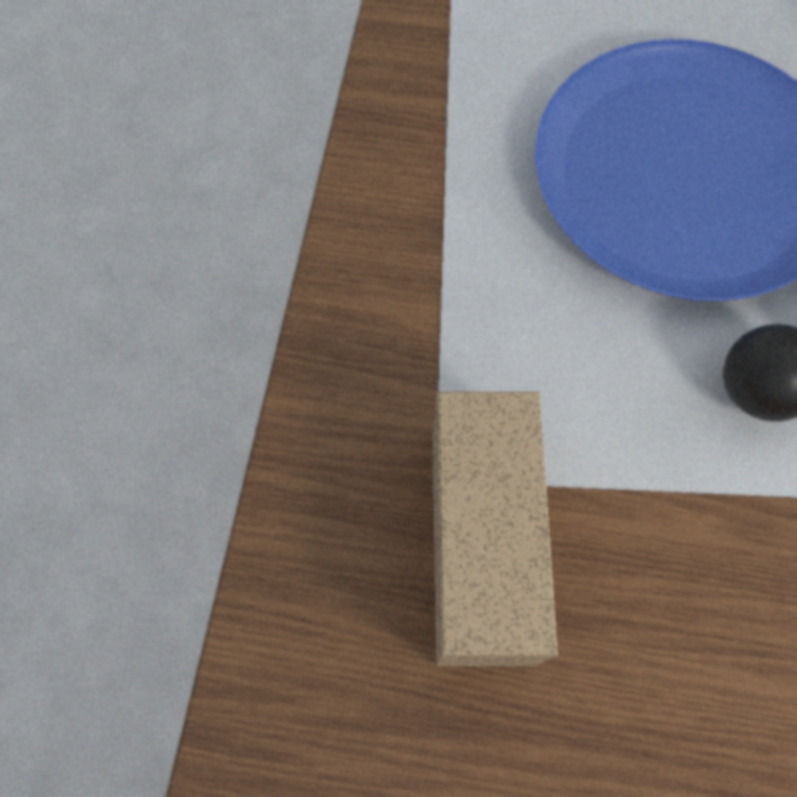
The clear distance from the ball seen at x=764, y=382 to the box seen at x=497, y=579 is 3.3 inches.
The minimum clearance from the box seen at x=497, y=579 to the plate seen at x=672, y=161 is 3.2 inches.
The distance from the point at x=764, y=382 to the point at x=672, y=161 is 5.1 inches.
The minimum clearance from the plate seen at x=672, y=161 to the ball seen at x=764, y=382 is 0.7 inches.
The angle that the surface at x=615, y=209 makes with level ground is 0°.
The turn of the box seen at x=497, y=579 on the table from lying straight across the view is 90°.
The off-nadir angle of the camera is 22°.
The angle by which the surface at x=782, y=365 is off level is 22°.
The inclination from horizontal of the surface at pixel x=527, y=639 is 0°.
